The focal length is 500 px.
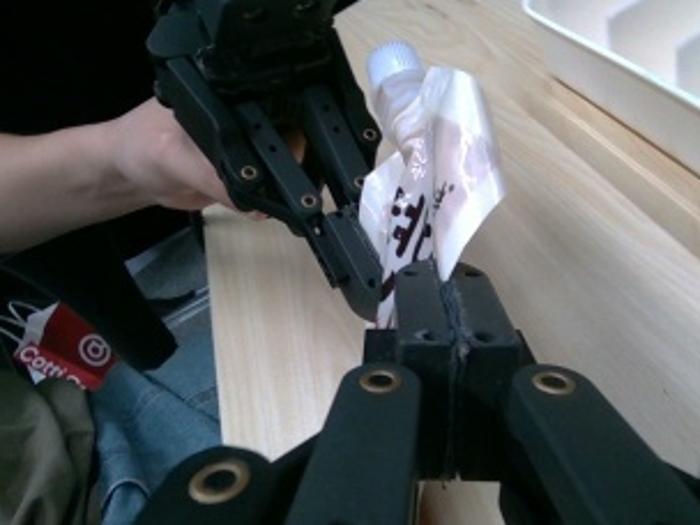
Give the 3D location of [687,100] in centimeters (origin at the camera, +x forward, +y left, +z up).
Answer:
(18.5, -13.1, 6.3)

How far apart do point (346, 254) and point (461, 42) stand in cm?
30.2

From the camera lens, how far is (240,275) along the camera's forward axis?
1.112 feet

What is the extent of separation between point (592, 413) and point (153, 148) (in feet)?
0.82

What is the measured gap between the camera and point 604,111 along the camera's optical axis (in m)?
0.28

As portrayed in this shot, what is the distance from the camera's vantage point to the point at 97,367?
1.28 m

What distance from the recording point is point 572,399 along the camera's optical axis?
0.06 metres

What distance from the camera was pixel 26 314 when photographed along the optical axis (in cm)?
124.9

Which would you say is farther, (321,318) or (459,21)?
(459,21)

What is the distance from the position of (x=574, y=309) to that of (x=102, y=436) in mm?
334

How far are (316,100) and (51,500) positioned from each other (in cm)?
28.1

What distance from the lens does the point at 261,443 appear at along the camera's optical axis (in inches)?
9.65

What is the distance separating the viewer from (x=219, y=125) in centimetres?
18.4

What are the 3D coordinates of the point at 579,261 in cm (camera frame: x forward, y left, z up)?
(22.4, -10.6, 0.1)

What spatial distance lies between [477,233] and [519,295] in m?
0.05

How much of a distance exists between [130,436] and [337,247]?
29.6 centimetres

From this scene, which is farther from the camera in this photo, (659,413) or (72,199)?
(72,199)

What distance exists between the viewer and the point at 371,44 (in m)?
0.48

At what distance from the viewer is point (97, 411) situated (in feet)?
1.34

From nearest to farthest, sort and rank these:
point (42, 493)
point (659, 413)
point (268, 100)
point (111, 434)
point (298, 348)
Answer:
point (659, 413)
point (268, 100)
point (298, 348)
point (42, 493)
point (111, 434)

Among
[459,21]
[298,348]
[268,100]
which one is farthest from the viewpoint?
[459,21]

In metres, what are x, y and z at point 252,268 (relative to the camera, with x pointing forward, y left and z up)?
(0.338, 0.064, -0.004)

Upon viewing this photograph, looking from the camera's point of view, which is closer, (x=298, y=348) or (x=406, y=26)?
(x=298, y=348)
